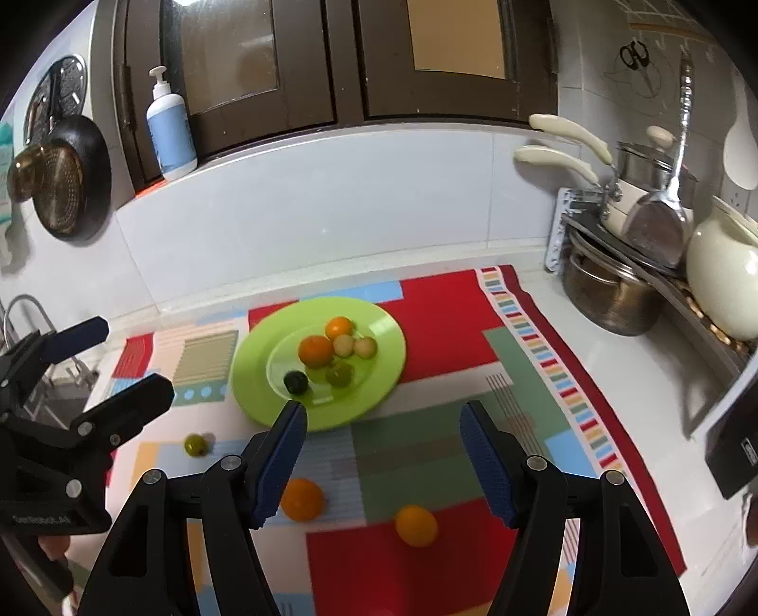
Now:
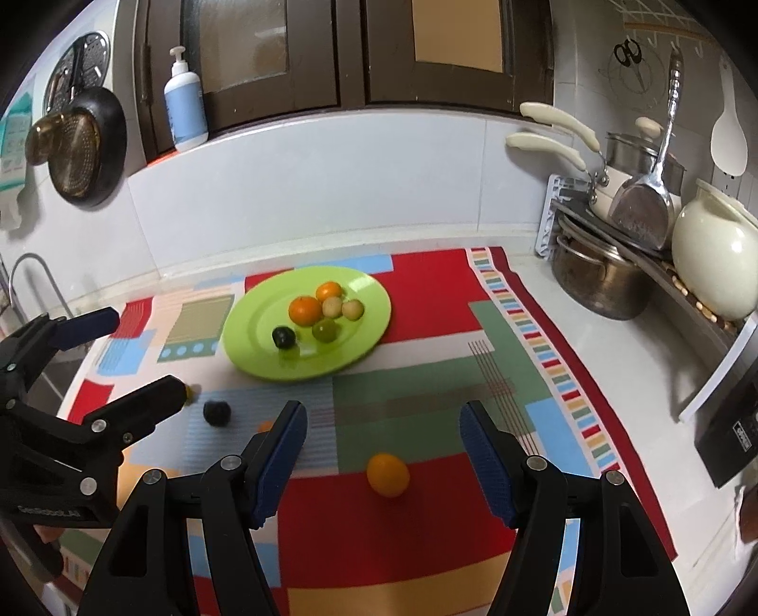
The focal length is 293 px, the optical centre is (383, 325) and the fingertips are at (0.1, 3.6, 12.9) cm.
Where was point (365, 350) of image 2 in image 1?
[382, 394]
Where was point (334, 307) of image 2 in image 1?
[346, 346]
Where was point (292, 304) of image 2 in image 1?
[302, 344]
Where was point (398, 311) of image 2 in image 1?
[412, 345]
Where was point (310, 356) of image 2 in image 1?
[325, 403]
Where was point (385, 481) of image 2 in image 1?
[414, 532]
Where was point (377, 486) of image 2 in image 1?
[407, 537]
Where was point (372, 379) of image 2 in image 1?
[391, 423]
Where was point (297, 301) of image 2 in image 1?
[307, 341]
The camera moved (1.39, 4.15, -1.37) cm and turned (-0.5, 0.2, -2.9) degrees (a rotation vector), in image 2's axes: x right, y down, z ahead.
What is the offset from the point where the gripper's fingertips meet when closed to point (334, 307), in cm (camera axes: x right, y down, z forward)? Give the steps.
In image 1: (346, 346)
Lens distortion: small
Corrected for the turn = (346, 346) rotated by (0.5, -0.2, 2.9) degrees = (344, 342)
Disparity in y = 342 − 307 = 35 px
Pixels from centre = 342 − 325 = 17 px
Depth = (focal length × move down − pixels from centre × move ahead) ÷ disparity = (293 × 4.15 − 17 × (-1.37)) ÷ 35 = (1215.95 − (-23.29)) ÷ 35 = 1239.24 ÷ 35 = 35.4 cm
Right of the camera = (x − centre x) × depth ÷ focal length = (334 − 383) × 35.4 ÷ 293 = -5.9 cm
Down from the camera = (y − centre y) × depth ÷ focal length = (307 − 325) × 35.4 ÷ 293 = -2.2 cm
From the fingertips = (right, down, depth) − fingertips = (-5.9, -2.2, 35.4) − (0.1, 3.6, 12.9) = (-6.0, -5.8, 22.5) cm
Between the fingers? no
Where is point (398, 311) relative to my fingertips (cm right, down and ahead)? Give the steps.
In image 1: (412, 345)
Lens distortion: small
Corrected for the turn = (412, 345) rotated by (0.5, -0.2, 2.9) degrees = (410, 344)
Disparity in y = 344 − 311 = 33 px
Pixels from centre = 344 − 325 = 19 px
Depth = (focal length × move down − pixels from centre × move ahead) ÷ disparity = (293 × 4.15 − 19 × (-1.37)) ÷ 33 = (1215.95 − (-26.03)) ÷ 33 = 1241.98 ÷ 33 = 37.6 cm
Right of the camera = (x − centre x) × depth ÷ focal length = (398 − 383) × 37.6 ÷ 293 = 1.9 cm
Down from the camera = (y − centre y) × depth ÷ focal length = (311 − 325) × 37.6 ÷ 293 = -1.8 cm
From the fingertips = (right, down, depth) − fingertips = (1.9, -1.8, 37.6) − (0.1, 3.6, 12.9) = (1.8, -5.4, 24.7) cm
Between the fingers? no
